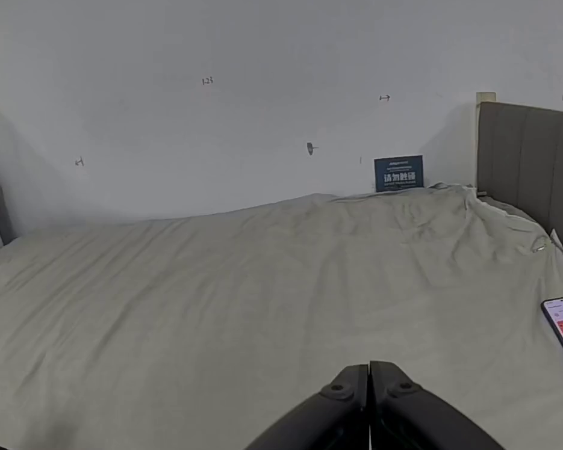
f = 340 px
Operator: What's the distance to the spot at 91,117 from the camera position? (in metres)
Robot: 1.248 metres
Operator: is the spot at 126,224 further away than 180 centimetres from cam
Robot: no
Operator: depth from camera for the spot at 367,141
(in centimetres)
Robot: 114.4 centimetres
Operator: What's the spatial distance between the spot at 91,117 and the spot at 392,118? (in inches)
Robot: 46.3 inches
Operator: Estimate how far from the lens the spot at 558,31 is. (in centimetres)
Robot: 85.4 centimetres
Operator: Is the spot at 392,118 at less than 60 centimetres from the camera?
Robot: no
